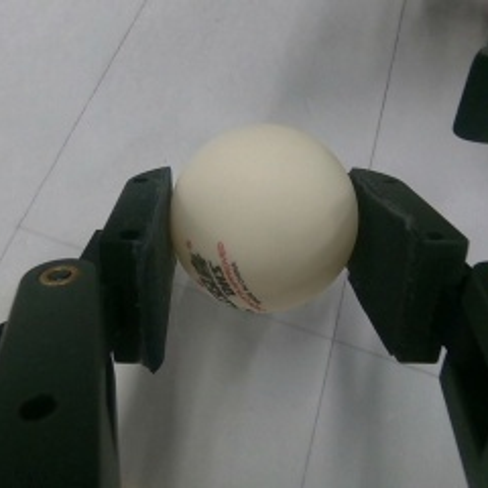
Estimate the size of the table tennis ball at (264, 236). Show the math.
Physical span ≈ 3.4 cm
Opposite edges: (264, 125), (264, 310)
Span in pixels = 310 - 125 = 185 px
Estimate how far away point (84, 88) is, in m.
0.140
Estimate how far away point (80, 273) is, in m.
0.074
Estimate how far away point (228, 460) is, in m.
0.108
